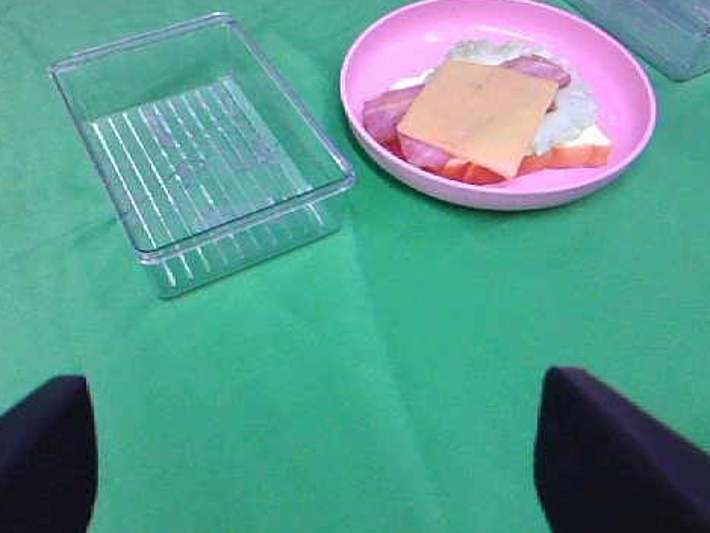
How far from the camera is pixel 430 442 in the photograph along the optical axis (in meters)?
0.384

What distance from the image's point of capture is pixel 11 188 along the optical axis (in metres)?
0.480

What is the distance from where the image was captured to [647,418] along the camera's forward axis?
10.4 cm

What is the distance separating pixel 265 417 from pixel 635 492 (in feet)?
1.016

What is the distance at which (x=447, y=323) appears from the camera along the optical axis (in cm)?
42.9

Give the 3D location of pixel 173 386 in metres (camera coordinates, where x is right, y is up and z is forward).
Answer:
(-0.097, -0.064, 0.397)

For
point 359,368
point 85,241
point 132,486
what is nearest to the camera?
point 132,486

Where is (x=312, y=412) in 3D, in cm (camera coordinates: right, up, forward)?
(-2.2, -7.6, 39.1)

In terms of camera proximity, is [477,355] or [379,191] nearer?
[477,355]

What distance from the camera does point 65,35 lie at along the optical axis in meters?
0.585

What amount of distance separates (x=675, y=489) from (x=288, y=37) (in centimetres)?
55.4

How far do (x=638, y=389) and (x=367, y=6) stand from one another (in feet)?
1.246

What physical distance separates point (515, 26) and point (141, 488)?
0.426 meters

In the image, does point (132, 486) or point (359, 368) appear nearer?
point (132, 486)

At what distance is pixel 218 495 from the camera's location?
0.363 m

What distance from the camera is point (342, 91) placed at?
50.4 centimetres

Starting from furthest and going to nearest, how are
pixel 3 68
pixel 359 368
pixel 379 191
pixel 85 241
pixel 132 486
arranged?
1. pixel 3 68
2. pixel 379 191
3. pixel 85 241
4. pixel 359 368
5. pixel 132 486

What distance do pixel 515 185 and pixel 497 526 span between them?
218 millimetres

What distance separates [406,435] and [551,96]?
253 millimetres

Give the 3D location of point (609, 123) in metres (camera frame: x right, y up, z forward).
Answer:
(0.174, 0.099, 0.522)

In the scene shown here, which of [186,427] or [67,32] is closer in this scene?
[186,427]

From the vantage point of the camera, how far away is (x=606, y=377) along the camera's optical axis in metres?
0.412

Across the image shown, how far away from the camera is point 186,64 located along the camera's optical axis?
1.754 ft
